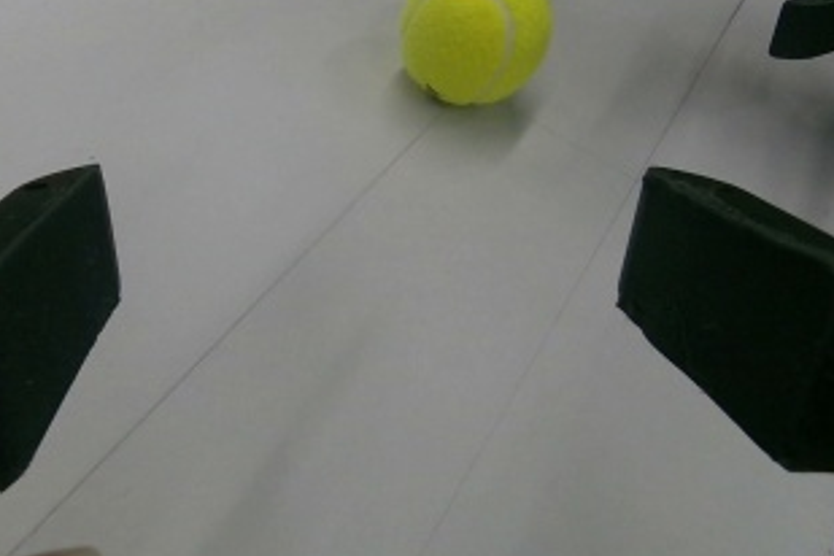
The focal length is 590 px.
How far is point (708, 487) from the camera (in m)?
0.197
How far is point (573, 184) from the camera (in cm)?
26.8
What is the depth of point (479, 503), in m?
0.184
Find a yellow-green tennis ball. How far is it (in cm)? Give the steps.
Pixel: (476, 22)
Endpoints: (403, 26), (551, 26)
Span in pixels = 551 − 403 = 148 px
Real span ≈ 6.3 cm
Distance from the camera = focal length × real span ÷ span in pixels = 590 × 6.3 ÷ 148 = 25.1 cm
